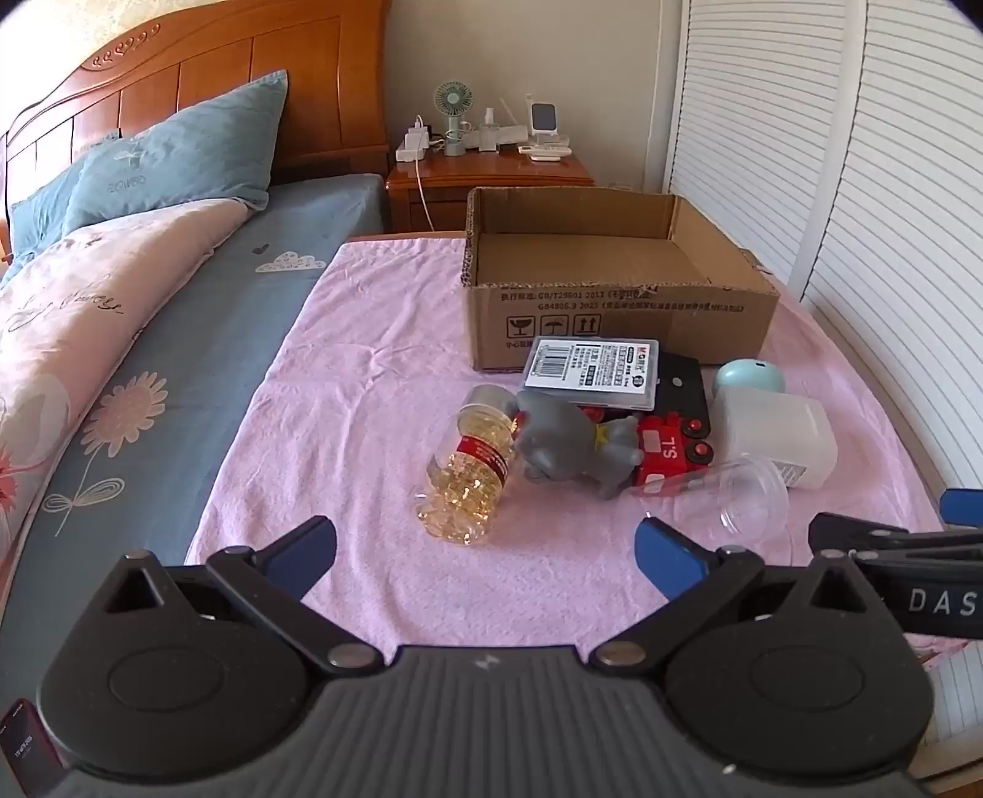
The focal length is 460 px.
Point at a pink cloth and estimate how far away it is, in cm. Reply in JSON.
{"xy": [368, 429], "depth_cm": 31.1}
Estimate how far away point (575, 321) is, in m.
0.315
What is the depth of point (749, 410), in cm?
26.2
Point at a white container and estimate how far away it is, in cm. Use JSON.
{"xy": [777, 436], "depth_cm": 24.7}
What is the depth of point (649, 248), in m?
0.479
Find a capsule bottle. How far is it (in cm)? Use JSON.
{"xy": [469, 466], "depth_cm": 23.8}
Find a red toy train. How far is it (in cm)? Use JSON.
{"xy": [669, 451], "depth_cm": 25.5}
